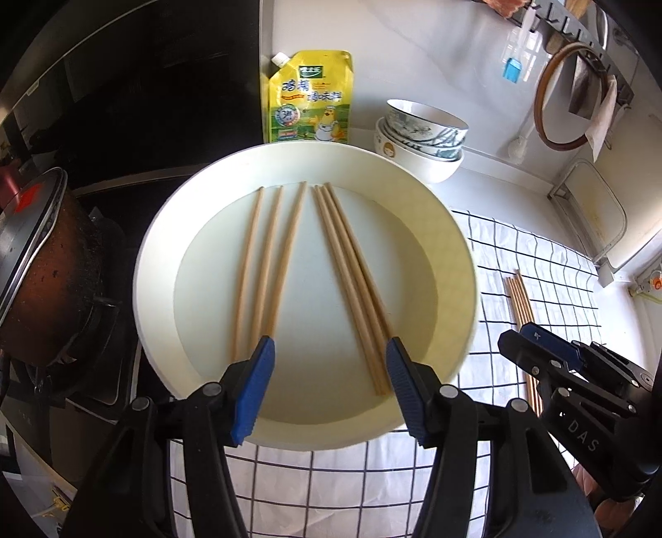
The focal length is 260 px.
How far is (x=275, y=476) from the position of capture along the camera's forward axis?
162 mm

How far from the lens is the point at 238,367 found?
0.091 metres

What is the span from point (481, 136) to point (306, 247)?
1.343ft

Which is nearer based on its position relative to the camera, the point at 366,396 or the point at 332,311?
the point at 366,396

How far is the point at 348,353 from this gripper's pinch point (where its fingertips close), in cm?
7.9

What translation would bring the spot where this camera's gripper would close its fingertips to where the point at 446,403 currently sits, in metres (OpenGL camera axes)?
(0.038, -0.006, 0.061)

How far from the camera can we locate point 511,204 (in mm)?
393

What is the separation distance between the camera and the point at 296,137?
1.134 ft

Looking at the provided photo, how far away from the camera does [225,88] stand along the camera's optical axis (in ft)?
0.760

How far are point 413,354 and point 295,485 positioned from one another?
156 millimetres

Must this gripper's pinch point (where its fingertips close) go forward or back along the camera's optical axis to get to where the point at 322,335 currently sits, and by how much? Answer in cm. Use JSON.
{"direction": "forward", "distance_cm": 7.9}

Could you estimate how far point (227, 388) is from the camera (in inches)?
3.09

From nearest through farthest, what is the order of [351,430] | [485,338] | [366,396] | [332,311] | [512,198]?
[351,430]
[366,396]
[332,311]
[485,338]
[512,198]

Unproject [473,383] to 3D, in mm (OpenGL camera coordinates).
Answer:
(151, -111, -220)

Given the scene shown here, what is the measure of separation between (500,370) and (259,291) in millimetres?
272

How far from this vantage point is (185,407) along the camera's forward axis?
6.3cm

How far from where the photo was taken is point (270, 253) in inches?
9.48

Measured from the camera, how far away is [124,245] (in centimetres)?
21.1

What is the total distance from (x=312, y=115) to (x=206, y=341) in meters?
0.336

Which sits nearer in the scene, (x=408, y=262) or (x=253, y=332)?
(x=253, y=332)

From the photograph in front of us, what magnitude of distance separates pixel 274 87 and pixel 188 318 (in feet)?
1.067

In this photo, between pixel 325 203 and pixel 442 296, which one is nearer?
pixel 442 296

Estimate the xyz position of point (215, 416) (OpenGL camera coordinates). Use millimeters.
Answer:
(-37, -45, -67)

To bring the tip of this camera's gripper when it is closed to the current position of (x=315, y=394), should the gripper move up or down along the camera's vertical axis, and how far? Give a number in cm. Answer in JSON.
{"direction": "down", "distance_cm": 5.7}

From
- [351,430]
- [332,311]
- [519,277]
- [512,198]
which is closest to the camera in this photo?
[351,430]

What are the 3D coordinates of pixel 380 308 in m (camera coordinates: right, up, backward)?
(0.044, -0.027, -0.221)

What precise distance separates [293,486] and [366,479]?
6.3 cm
